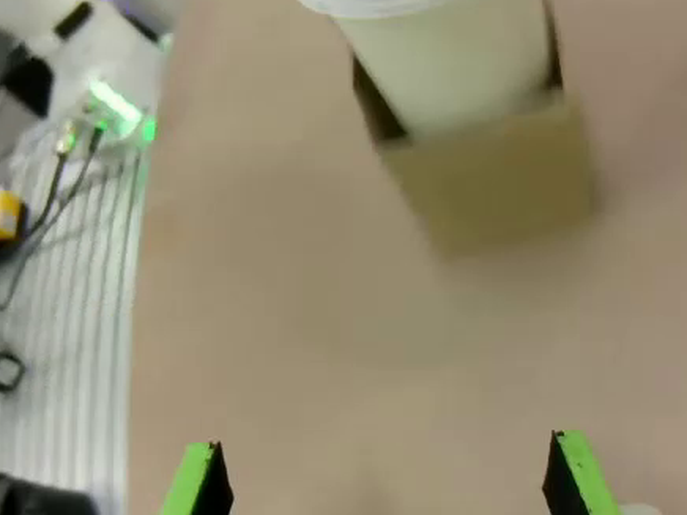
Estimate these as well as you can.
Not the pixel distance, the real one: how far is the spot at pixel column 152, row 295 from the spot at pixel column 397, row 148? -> 228 mm
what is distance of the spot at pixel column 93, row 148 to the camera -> 724 mm
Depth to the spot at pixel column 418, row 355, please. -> 275 mm
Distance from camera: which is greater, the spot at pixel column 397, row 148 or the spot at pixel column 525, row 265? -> the spot at pixel column 525, row 265
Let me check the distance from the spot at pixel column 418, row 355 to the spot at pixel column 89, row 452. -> 428 mm
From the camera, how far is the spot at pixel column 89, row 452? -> 534 mm
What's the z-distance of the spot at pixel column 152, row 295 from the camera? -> 376 mm
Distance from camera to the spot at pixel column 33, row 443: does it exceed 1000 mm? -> no
